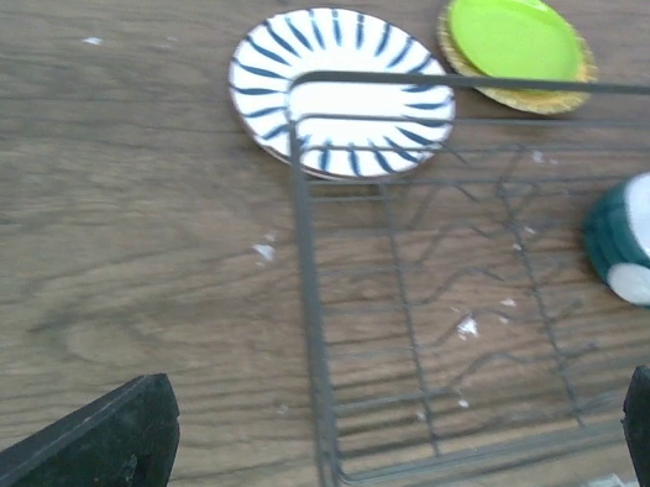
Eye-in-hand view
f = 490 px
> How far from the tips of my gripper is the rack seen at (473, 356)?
Something like 27.9 centimeters.
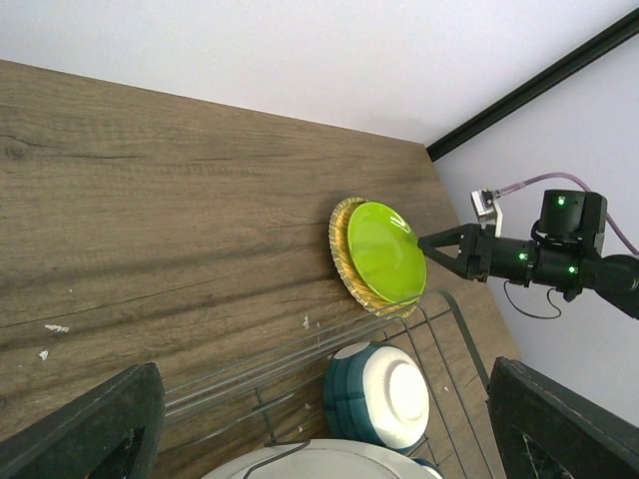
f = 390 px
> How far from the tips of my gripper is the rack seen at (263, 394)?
Something like 29.4 centimeters.
